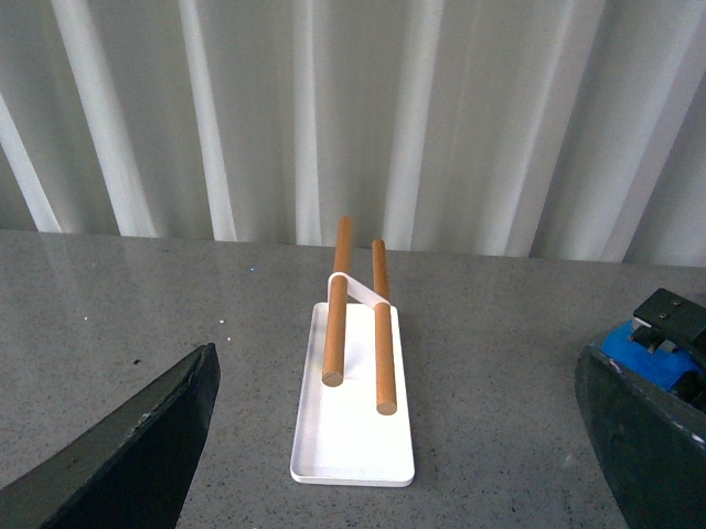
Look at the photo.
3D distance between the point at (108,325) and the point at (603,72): 0.717 m
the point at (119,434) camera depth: 0.069 m
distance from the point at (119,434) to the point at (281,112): 0.625 m
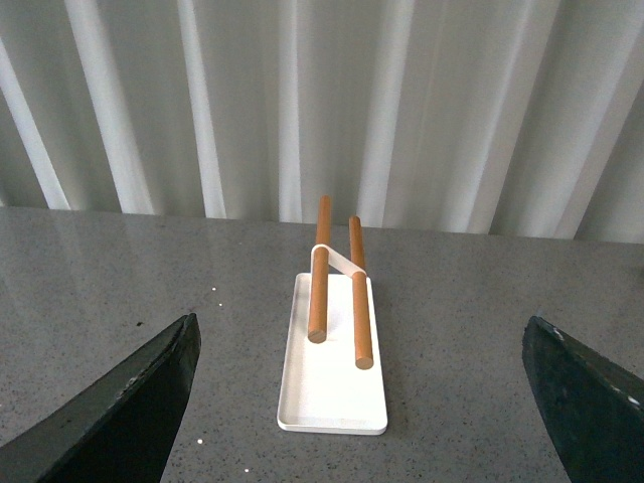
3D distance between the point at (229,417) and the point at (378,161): 0.454 m
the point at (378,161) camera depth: 0.665 m
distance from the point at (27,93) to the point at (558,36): 0.795 m
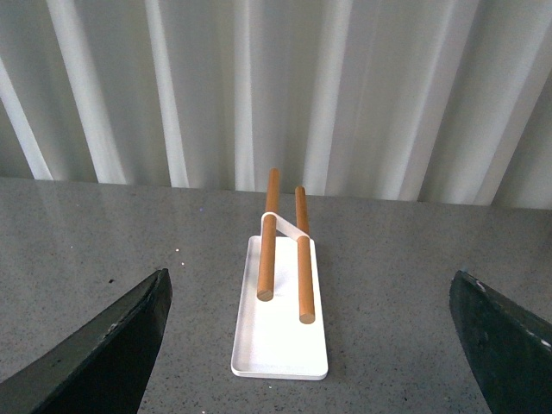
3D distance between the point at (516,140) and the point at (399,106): 0.233 m
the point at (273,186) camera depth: 0.450 m
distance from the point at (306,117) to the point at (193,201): 0.273 m
